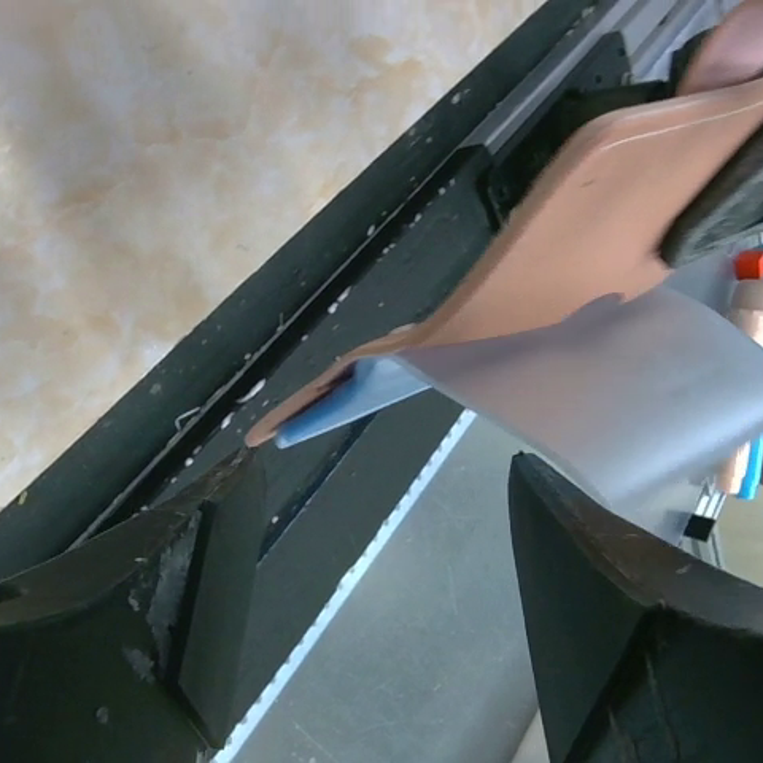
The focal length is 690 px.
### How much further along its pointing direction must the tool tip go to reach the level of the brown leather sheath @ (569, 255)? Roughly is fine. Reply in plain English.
The forward offset of the brown leather sheath @ (569, 255) from the gripper's fingertips along the approach axis is 0.02m.

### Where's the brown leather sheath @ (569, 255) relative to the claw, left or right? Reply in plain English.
To center on the brown leather sheath @ (569, 255), the arm must translate right.

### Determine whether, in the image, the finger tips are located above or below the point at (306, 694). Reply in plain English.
The finger tips appear above the point at (306, 694) in the image.

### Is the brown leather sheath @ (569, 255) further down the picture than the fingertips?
No.

